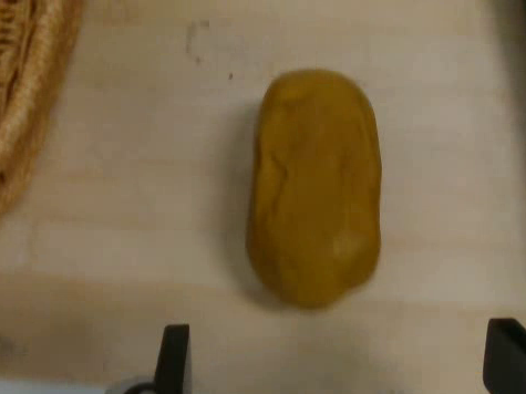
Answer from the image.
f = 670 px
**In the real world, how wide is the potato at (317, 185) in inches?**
Roughly 1.8 in.

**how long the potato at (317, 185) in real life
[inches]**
Roughly 3.5 in.

